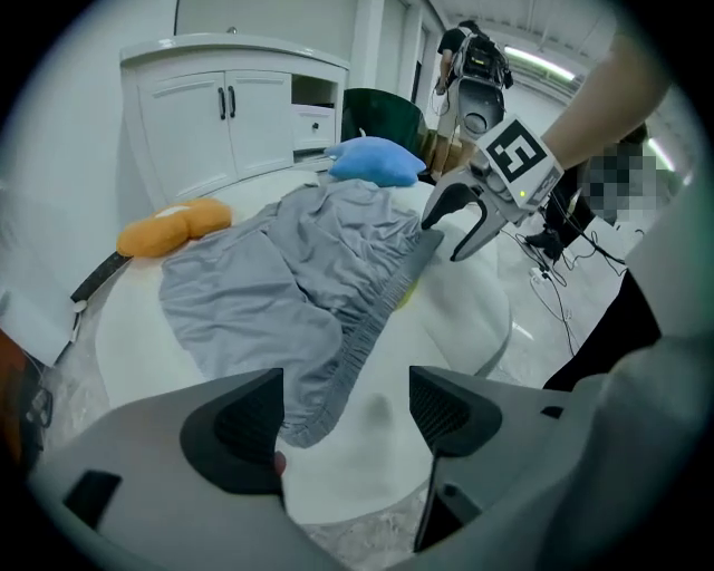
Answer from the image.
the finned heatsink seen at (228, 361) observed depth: Not in view
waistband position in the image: (357, 336)
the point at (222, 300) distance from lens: 147 mm
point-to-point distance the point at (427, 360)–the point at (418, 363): 13 mm
